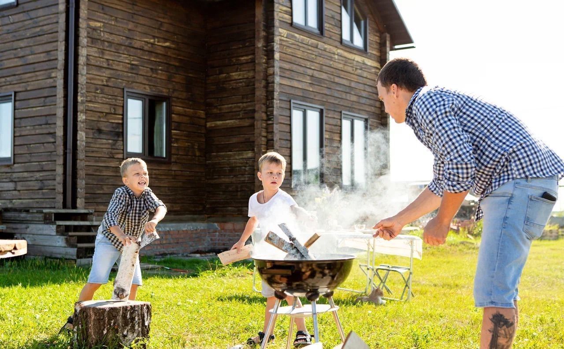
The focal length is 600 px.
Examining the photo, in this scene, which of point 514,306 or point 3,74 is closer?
point 514,306

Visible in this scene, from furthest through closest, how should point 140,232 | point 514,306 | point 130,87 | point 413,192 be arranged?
point 413,192, point 130,87, point 140,232, point 514,306

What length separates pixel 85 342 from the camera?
14.0 feet

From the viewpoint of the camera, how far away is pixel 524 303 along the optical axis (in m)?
6.81

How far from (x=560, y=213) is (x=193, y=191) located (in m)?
14.1

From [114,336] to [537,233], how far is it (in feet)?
9.59

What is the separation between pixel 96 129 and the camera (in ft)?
34.8

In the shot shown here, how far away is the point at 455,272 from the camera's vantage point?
32.9 feet

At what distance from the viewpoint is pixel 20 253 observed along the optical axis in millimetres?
4023

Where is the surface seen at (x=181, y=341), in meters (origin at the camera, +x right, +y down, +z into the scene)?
(-0.80, 1.33, 4.75)

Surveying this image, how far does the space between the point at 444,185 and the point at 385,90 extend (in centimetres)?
69

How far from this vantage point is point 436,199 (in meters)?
3.51

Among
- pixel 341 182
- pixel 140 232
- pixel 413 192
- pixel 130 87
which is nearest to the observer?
pixel 140 232

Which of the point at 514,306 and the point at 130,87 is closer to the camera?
the point at 514,306

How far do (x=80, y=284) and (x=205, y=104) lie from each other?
19.3ft

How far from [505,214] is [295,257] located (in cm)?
130

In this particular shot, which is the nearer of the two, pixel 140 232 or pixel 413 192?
pixel 140 232

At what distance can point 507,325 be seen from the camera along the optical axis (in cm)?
301

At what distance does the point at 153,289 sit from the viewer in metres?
7.17

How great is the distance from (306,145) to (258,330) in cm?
797

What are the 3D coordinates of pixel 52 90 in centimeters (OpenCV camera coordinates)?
(-402, -146, 1043)

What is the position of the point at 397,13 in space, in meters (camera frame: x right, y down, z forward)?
(2.93, -4.08, 15.12)

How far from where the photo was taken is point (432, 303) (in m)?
6.72
